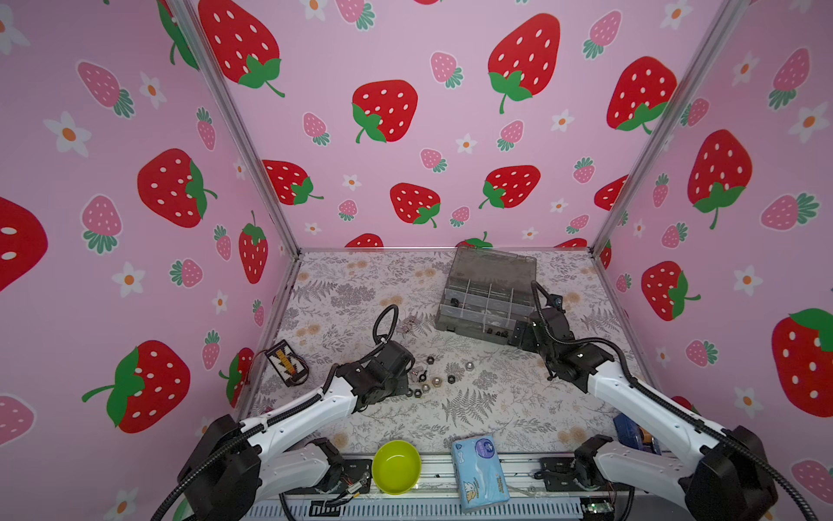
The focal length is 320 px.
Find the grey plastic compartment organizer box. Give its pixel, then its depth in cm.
(491, 284), 114.9 cm
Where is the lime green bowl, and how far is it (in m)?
(397, 465), 0.763 m
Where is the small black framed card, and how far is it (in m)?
(284, 361), 0.926 m
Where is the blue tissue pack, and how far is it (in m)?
(480, 478), 0.692 m
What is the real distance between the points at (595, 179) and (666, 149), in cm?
19.3
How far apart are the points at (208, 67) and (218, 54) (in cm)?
4.5
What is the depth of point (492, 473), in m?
0.700
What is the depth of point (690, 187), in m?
0.816
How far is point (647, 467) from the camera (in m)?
0.539
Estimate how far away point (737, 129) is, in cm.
70.6
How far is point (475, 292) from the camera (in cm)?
110.8
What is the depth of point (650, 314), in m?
0.948
